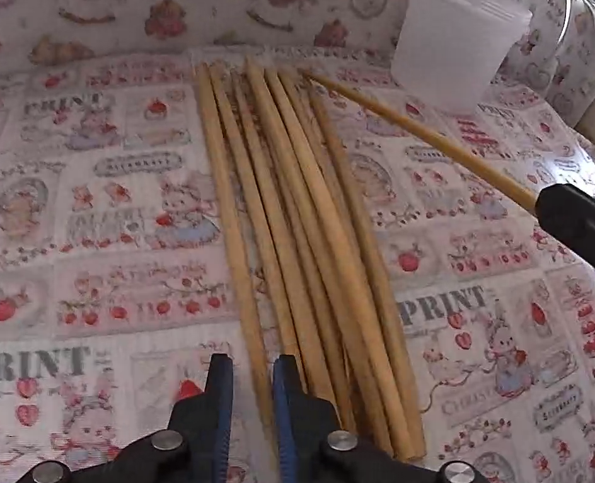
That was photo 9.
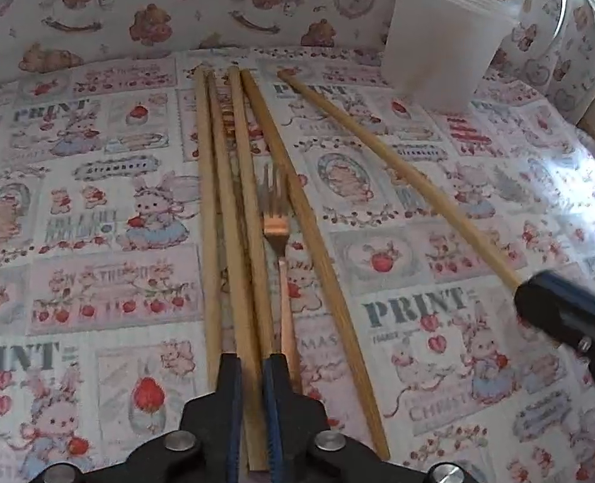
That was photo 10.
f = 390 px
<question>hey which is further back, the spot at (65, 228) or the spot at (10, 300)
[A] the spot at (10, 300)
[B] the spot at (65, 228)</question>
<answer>B</answer>
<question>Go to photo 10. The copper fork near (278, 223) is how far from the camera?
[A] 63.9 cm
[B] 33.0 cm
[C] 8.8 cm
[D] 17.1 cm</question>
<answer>D</answer>
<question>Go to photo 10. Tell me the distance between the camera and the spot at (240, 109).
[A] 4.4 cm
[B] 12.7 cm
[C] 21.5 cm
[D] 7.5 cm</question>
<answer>C</answer>
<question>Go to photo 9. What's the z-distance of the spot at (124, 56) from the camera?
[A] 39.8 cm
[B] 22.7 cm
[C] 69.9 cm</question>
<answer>B</answer>
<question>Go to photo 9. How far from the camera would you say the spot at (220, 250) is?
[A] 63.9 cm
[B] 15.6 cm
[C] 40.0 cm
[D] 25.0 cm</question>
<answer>B</answer>
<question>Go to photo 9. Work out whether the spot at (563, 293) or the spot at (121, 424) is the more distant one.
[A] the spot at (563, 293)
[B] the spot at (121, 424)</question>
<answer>A</answer>
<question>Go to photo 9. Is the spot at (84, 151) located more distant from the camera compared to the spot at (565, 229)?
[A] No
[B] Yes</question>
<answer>B</answer>
